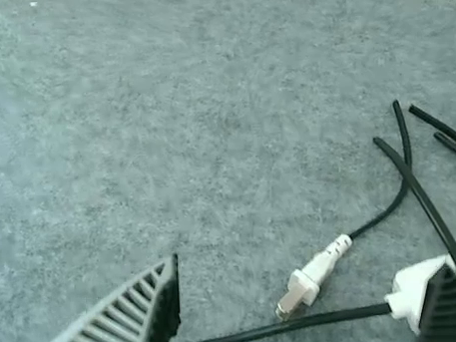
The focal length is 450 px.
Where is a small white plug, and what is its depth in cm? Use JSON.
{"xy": [305, 281], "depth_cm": 21.7}
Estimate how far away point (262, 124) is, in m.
0.295
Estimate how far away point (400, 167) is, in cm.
26.3
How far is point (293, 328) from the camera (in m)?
0.219
